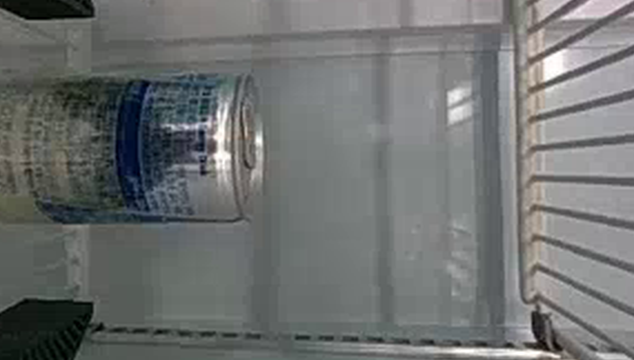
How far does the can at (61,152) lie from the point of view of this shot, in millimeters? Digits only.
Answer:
142
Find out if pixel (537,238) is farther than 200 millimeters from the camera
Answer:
yes
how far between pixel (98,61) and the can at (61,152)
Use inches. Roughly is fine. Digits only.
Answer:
8
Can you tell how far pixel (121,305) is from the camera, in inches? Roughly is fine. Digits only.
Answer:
12
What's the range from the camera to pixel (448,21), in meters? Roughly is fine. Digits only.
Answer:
0.30
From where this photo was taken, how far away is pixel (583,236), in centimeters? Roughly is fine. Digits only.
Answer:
31
